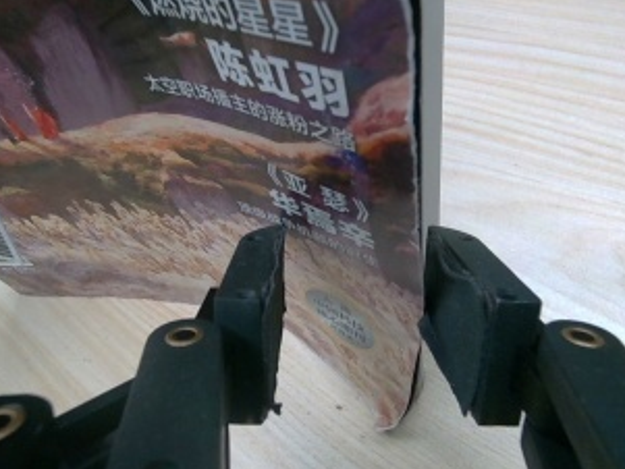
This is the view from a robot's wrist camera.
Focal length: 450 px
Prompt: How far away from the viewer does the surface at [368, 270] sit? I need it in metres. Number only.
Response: 0.094

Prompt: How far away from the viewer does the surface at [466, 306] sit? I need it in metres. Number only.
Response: 0.077

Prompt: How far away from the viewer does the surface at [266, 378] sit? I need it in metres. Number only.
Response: 0.075

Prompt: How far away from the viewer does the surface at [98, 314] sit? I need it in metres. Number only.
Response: 0.195

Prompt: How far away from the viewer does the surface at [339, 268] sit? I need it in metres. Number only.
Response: 0.100

